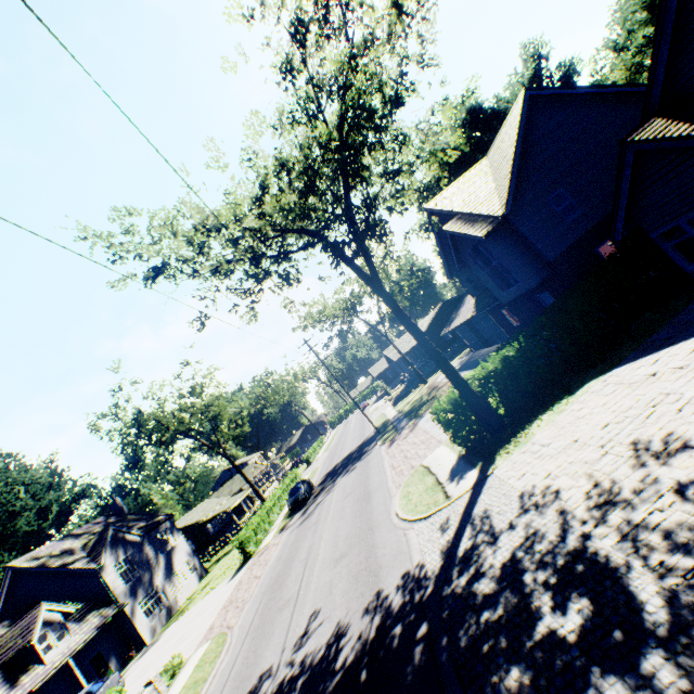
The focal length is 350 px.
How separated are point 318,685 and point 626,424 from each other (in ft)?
31.2

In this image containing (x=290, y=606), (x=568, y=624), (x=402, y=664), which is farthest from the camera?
(x=290, y=606)

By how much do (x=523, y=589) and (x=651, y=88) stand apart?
12.6 metres

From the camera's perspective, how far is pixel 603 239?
17.7m

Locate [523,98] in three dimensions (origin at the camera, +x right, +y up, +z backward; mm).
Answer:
(9236, 13044, -18188)

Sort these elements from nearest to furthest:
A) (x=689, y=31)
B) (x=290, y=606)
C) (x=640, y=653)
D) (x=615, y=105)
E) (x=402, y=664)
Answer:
(x=640, y=653)
(x=402, y=664)
(x=689, y=31)
(x=290, y=606)
(x=615, y=105)

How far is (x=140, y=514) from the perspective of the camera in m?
36.8

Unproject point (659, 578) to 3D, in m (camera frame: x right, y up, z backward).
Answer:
(4.40, -3.26, -4.88)

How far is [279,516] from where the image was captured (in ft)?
110

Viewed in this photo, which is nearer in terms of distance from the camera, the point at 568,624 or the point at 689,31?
the point at 568,624

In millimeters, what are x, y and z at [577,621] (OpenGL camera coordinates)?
(3393, -4048, -5109)

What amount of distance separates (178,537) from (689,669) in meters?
41.4

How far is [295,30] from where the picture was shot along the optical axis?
390 inches

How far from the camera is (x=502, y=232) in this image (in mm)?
18484

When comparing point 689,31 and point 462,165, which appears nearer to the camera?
point 689,31

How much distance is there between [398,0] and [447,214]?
14781 mm

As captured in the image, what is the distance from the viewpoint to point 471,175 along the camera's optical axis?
23094mm

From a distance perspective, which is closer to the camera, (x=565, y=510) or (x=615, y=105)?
(x=565, y=510)

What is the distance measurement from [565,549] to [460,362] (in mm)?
31582

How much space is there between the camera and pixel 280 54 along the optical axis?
12875 millimetres

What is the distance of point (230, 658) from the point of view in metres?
13.0

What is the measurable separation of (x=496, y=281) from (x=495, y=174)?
250 inches

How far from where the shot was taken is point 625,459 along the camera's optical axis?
24.2ft
